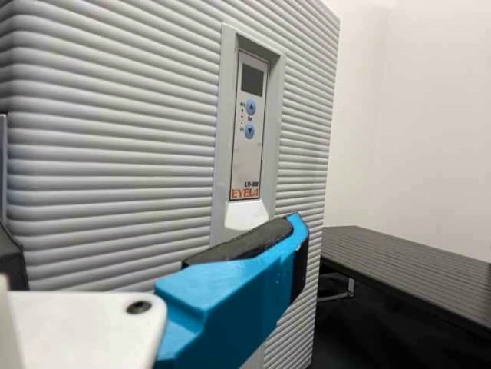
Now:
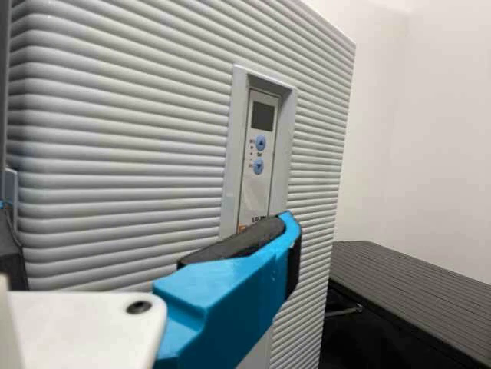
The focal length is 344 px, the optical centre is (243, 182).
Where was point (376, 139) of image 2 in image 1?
[360, 127]
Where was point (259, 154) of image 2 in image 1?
[250, 118]
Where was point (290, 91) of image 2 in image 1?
[278, 57]
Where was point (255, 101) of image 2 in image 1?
[244, 64]
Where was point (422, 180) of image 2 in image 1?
[406, 166]
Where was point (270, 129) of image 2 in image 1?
[260, 94]
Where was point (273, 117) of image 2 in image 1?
[262, 82]
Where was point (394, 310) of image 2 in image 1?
[388, 282]
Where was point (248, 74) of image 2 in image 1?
[236, 34]
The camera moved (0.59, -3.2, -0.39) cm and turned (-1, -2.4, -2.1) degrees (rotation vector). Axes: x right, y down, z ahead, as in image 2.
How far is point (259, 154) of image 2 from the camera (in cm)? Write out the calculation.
Match in image 1: (250, 118)
Lens distortion: small
Without the rotation = (250, 118) rotated by (1, 2.4, 2.1) degrees = (267, 112)
Parallax in y = 112 - 154 = -42 px
Pixels from centre = 112 - 182 = -70 px
Depth = (focal length · move down - pixels from centre · move ahead) / parallax = (344 · (-3.2) - (-70) · (-0.39)) / (-42) = (-1100.8 - 27.3) / (-42) = -1128.1 / (-42) = 26.9 cm
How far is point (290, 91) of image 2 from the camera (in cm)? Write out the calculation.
Match in image 1: (278, 57)
Lens distortion: small
Without the rotation = (278, 57) rotated by (1, 2.4, 2.1) degrees = (298, 51)
Parallax in y = 51 - 91 = -40 px
Pixels from centre = 51 - 182 = -131 px
Depth = (focal length · move down - pixels from centre · move ahead) / parallax = (344 · (-3.2) - (-131) · (-0.39)) / (-40) = (-1100.8 - 51.09) / (-40) = -1151.89 / (-40) = 28.8 cm
